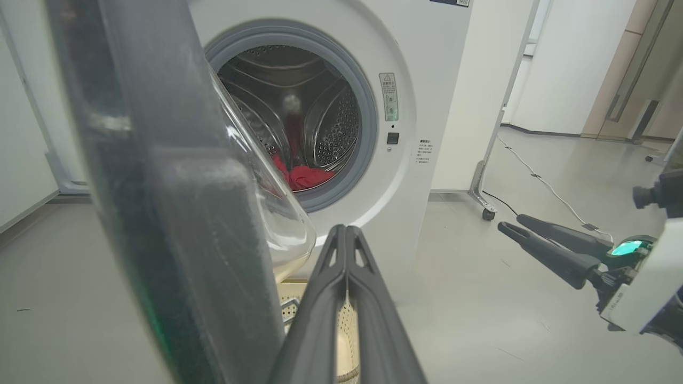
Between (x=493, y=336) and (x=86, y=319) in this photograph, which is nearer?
(x=86, y=319)

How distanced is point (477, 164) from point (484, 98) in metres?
0.28

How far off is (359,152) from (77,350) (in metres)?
0.64

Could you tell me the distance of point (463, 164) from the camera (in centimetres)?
115.8

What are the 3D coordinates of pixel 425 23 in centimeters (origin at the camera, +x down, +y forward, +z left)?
(-25.3, 36.0, -11.5)

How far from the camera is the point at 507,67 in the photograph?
0.98 m

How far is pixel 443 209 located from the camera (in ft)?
4.29

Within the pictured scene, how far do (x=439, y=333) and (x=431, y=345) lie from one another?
0.05 meters

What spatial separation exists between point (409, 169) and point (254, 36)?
0.31m

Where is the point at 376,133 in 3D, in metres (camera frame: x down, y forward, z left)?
(-0.120, 0.448, -0.058)

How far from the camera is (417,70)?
38.8 centimetres

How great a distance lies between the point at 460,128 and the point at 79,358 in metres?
1.30

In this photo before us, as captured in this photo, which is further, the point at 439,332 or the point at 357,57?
the point at 439,332

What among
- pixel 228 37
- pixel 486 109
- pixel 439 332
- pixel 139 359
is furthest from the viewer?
pixel 486 109

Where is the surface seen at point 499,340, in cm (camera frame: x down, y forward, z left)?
(38.3, 71.1, -43.5)

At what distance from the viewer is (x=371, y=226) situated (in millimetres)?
519

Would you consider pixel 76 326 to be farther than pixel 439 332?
No

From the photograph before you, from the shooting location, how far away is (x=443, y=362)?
613mm

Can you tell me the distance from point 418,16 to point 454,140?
82.7cm

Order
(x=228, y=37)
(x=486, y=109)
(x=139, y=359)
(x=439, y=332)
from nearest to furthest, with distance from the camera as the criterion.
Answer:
1. (x=228, y=37)
2. (x=139, y=359)
3. (x=439, y=332)
4. (x=486, y=109)

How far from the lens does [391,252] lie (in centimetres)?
56.1

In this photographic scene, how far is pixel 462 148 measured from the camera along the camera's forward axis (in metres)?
1.12

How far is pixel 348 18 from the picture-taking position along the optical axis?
1.150ft
